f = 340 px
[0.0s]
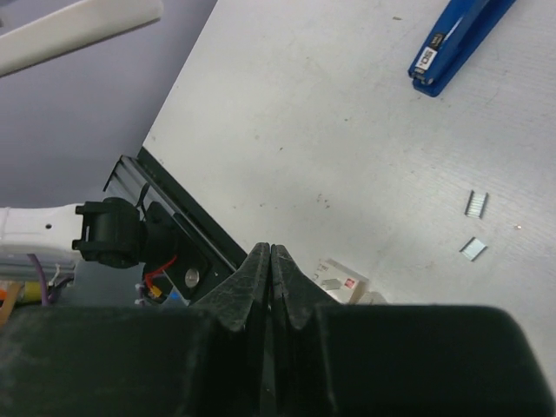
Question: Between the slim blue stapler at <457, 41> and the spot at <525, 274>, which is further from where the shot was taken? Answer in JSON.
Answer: {"estimate": "slim blue stapler at <457, 41>"}

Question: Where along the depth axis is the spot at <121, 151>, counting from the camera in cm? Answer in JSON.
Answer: {"estimate_cm": 73.6}

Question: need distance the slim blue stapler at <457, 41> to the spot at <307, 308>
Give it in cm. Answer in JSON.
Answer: {"estimate_cm": 34.6}

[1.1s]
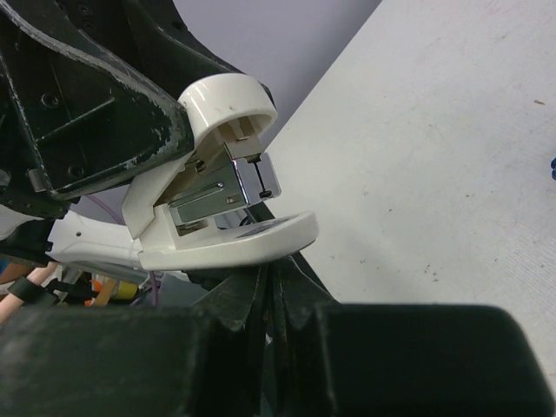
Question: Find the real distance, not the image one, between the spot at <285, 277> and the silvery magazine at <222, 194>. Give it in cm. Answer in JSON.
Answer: {"estimate_cm": 3.8}

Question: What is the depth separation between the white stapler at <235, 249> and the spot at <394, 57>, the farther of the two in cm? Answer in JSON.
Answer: {"estimate_cm": 46.9}

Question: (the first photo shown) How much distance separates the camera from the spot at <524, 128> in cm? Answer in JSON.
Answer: {"estimate_cm": 29.7}

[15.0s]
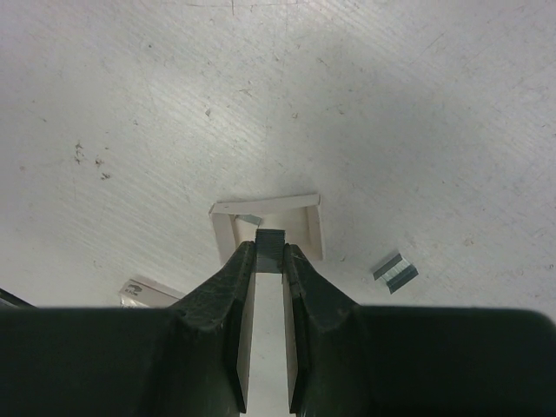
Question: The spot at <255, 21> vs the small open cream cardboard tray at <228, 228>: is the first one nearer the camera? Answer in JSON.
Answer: {"estimate": true}

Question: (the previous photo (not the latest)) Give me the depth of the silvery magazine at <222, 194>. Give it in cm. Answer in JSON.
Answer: {"estimate_cm": 12.0}

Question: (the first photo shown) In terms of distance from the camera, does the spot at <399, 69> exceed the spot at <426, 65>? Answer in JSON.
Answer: {"estimate": true}

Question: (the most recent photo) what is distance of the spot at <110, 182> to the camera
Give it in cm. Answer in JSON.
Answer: {"estimate_cm": 17.6}

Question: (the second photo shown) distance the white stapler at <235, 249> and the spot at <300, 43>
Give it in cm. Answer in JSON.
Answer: {"estimate_cm": 69.6}

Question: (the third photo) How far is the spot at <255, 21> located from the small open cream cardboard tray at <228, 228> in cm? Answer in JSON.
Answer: {"estimate_cm": 9.6}

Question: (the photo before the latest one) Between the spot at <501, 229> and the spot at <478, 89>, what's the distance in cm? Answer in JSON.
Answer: {"estimate_cm": 20.1}

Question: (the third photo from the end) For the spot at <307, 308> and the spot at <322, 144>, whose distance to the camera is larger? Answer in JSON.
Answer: {"estimate": "spot at <322, 144>"}

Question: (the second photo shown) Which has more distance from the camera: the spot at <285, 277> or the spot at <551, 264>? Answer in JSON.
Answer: {"estimate": "spot at <551, 264>"}

